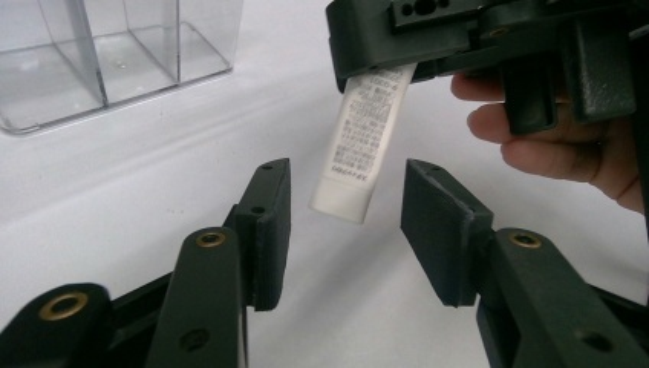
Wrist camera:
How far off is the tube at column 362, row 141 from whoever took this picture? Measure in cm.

10.8 centimeters

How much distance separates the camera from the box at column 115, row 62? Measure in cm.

15.8 centimeters

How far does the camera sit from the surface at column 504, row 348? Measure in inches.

2.6 inches

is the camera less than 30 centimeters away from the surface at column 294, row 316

yes

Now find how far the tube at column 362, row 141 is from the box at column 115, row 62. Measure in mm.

131 millimeters

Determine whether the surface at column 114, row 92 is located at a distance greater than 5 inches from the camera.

yes

